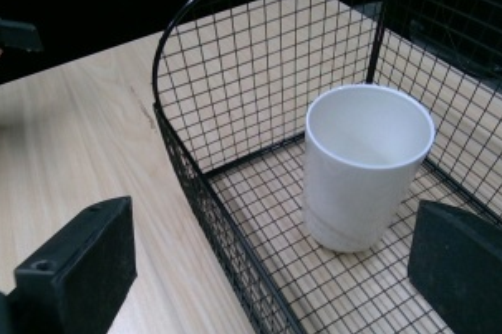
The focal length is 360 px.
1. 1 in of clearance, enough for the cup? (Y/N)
N
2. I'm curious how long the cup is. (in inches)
Probably 4.5 in.
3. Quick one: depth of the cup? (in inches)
Looks like 7.4 in.
